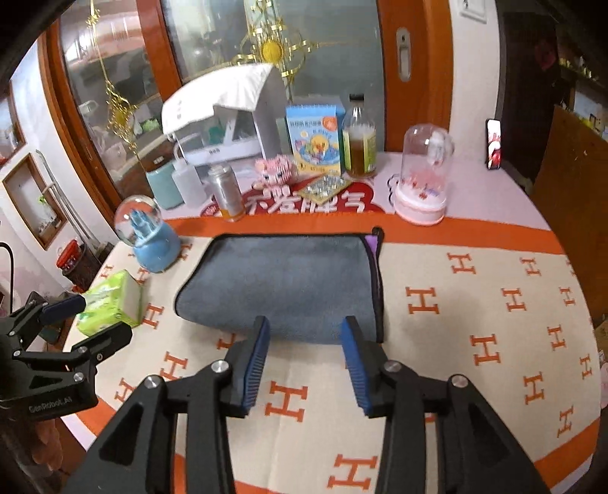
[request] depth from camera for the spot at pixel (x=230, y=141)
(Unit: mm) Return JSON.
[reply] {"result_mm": 502}
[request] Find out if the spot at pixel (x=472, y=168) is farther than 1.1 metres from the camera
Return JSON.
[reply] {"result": false}
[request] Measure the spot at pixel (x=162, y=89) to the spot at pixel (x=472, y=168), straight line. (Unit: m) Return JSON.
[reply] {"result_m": 0.988}
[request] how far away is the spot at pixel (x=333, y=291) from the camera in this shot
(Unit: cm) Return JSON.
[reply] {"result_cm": 31.0}
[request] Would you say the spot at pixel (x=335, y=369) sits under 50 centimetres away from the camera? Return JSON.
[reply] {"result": true}
